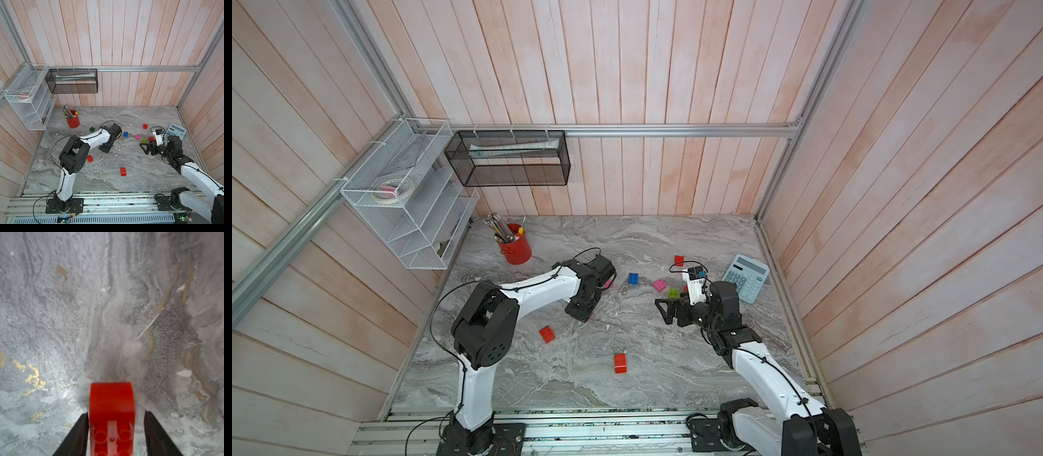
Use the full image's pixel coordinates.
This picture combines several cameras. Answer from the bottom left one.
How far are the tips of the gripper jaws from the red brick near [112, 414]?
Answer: My estimate: 0.7 in.
